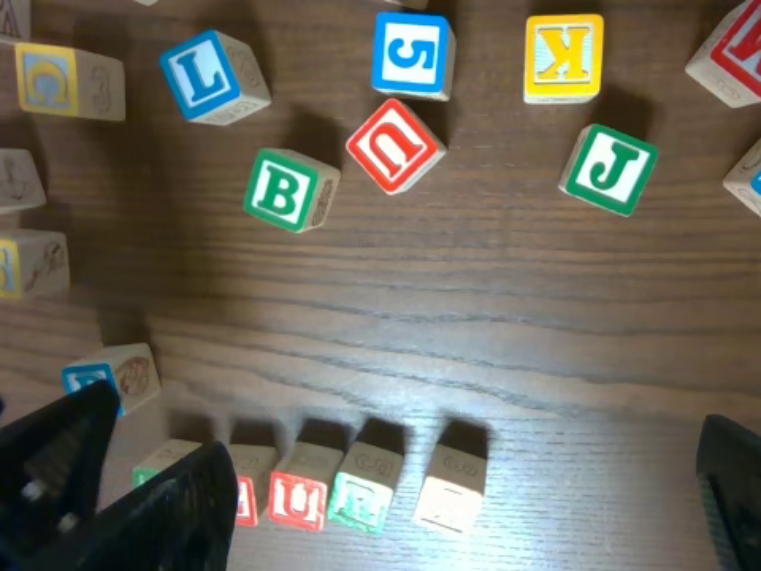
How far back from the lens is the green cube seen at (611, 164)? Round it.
21 cm.
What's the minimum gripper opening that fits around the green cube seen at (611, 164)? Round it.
3 cm.
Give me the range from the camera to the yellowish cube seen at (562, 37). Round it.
20 cm.
